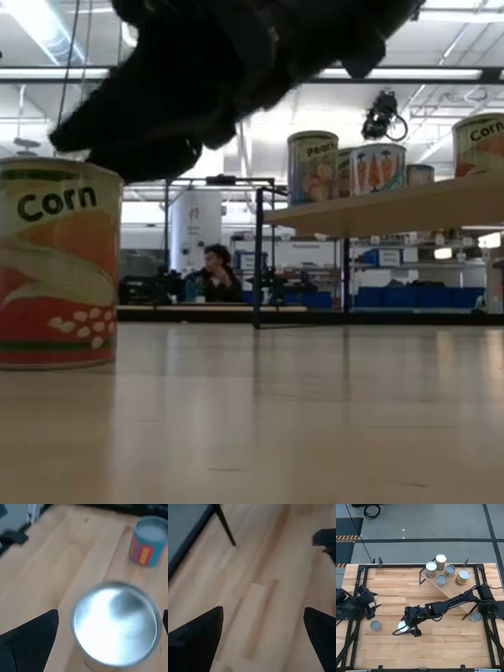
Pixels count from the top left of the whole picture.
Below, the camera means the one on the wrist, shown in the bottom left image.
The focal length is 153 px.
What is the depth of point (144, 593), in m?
0.13
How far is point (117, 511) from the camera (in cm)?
37.0
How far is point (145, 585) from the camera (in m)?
0.25
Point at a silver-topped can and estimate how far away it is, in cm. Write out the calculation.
Location: (115, 626)
Edges: (93, 588), (140, 660)
Size in pixels = √((140 - 93)² + (660 - 588)²) = 86 px
Physical size ≈ 6.7 cm
Depth = focal length · physical size / size in pixels = 153 · 6.7 / 86 = 11.9 cm
